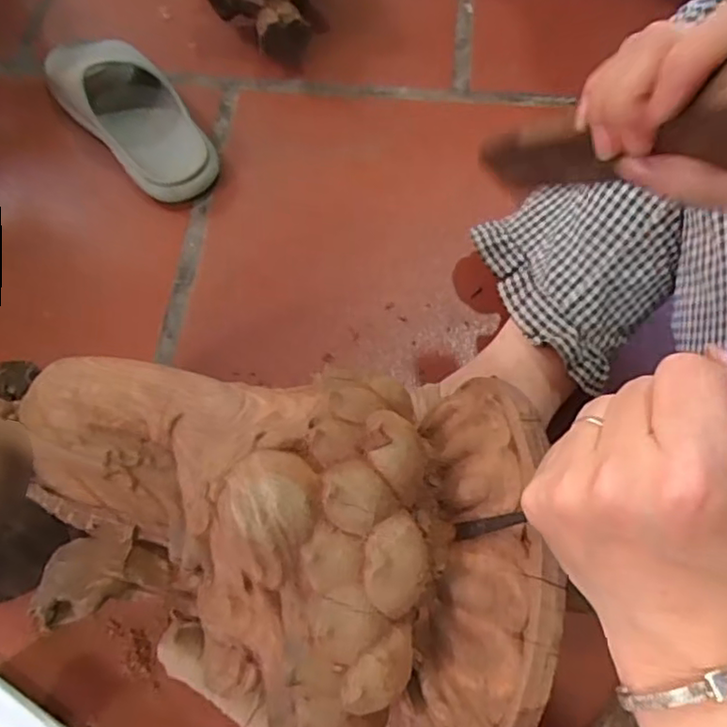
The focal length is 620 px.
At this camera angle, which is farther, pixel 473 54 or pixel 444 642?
pixel 473 54

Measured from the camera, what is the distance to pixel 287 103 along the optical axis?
26.80 inches

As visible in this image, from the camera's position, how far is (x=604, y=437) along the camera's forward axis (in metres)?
0.217

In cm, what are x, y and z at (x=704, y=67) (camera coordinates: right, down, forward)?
(12.5, -10.9, 22.9)

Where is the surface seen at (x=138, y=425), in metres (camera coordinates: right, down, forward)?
(-0.124, 0.034, 0.344)

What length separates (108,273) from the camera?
2.093 ft

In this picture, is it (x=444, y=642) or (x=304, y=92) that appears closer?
(x=444, y=642)

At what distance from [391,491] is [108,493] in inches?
6.83

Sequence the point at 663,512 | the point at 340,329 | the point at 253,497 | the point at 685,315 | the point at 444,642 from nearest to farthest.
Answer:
1. the point at 663,512
2. the point at 253,497
3. the point at 444,642
4. the point at 685,315
5. the point at 340,329

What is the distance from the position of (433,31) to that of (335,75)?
4.99 inches

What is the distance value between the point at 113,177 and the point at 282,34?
22.8cm

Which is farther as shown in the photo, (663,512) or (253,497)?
(253,497)

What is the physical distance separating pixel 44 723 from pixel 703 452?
0.468 metres

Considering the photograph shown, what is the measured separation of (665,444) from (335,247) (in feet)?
1.511

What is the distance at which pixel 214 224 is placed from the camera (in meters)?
0.619

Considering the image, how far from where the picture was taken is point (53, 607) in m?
0.361

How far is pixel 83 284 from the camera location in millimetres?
636

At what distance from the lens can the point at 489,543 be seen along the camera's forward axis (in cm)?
30.3

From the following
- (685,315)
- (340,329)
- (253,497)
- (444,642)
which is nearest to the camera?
(253,497)

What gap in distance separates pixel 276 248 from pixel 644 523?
1.572 feet

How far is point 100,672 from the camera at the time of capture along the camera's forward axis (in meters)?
0.469

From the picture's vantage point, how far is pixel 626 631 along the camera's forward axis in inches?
8.69

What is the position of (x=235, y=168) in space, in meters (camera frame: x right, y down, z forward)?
(-0.133, -0.202, 0.644)
